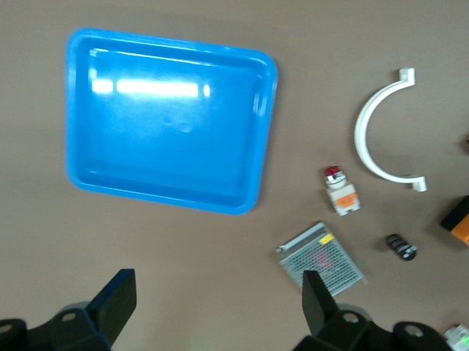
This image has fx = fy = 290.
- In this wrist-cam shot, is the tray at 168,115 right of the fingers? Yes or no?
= No
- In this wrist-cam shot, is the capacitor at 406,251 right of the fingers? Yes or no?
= Yes
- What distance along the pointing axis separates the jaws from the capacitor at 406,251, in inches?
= 11.3
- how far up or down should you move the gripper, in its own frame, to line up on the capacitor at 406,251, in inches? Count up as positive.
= -3.2
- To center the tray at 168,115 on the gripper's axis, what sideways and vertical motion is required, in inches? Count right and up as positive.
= (-4.2, 5.6)
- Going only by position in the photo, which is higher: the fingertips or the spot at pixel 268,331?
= The fingertips
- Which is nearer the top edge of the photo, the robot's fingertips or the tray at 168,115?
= The tray at 168,115
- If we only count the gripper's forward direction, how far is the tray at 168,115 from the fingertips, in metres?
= 0.332
